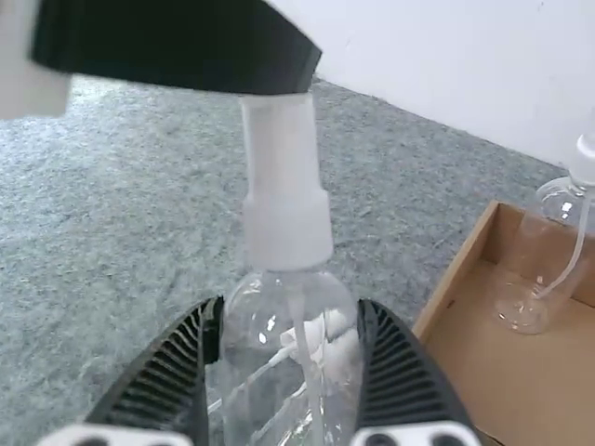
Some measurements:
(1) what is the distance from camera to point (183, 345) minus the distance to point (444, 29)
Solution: -29.3 cm
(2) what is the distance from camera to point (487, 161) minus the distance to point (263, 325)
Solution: 24.6 cm
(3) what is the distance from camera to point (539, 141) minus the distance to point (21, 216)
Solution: 8.1 cm
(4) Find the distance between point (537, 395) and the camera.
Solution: 23.1 cm
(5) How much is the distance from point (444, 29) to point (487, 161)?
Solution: 13.6 cm
